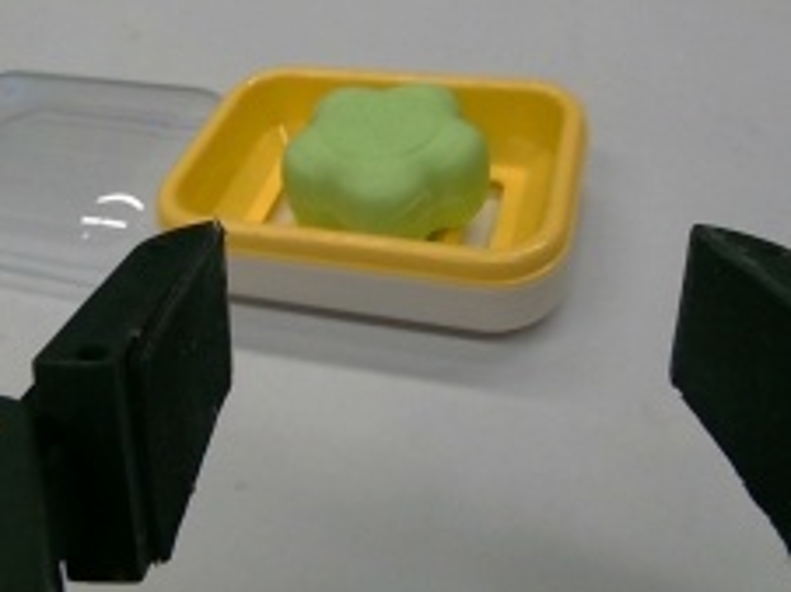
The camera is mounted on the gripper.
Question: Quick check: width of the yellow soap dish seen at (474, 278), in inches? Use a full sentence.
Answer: From the image, the width of the yellow soap dish seen at (474, 278) is estimated at 5.1in.

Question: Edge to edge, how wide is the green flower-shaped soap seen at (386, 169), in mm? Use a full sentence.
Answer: Edge to edge, the green flower-shaped soap seen at (386, 169) spans 62mm.

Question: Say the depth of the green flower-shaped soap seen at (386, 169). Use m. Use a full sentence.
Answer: The estimated depth of the green flower-shaped soap seen at (386, 169) from the camera is 0.223m.

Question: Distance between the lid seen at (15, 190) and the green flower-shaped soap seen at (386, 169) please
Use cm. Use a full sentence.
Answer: The segment joining the lid seen at (15, 190) and the green flower-shaped soap seen at (386, 169) has a length of 17.6cm.

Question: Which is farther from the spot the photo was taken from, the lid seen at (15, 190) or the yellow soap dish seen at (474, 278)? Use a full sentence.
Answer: Of the lid seen at (15, 190) and the yellow soap dish seen at (474, 278), the more remote from the camera is the lid.

